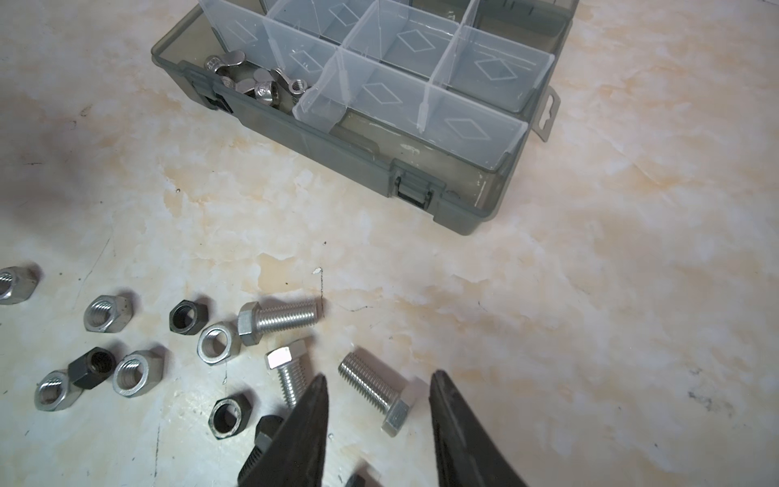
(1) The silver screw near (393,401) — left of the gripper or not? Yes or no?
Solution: no
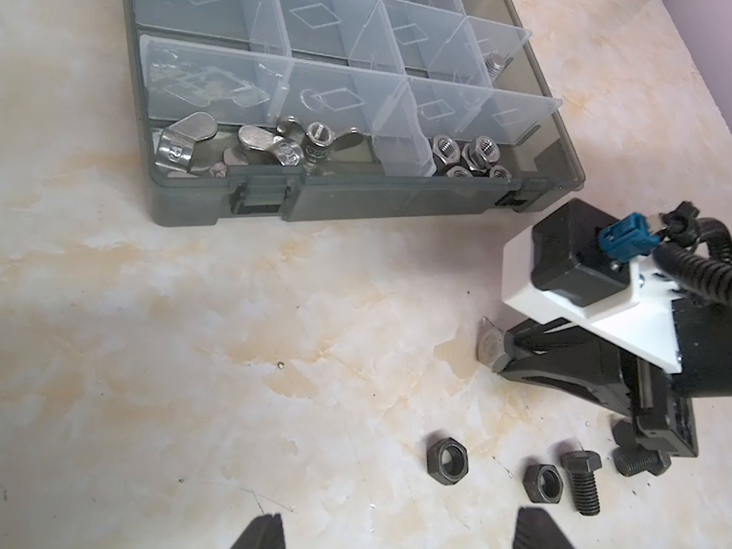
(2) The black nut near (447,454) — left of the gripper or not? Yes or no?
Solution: no
